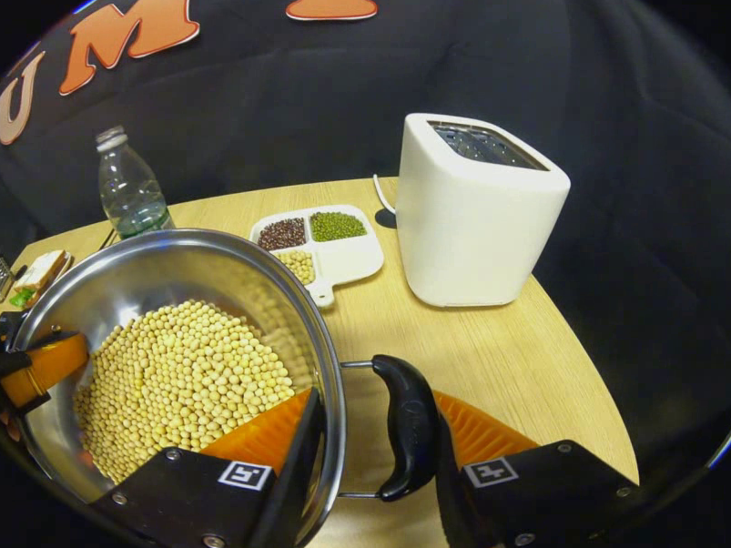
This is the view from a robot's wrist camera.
Where in the image do you see the pot, and how far from the camera (in meters)? Don't guess: give "None" if it isn't shown.
column 161, row 268, 0.207 meters

Work out how far the surface at column 128, row 252 is from the surface at column 518, row 207.
It comes to 0.323 meters.

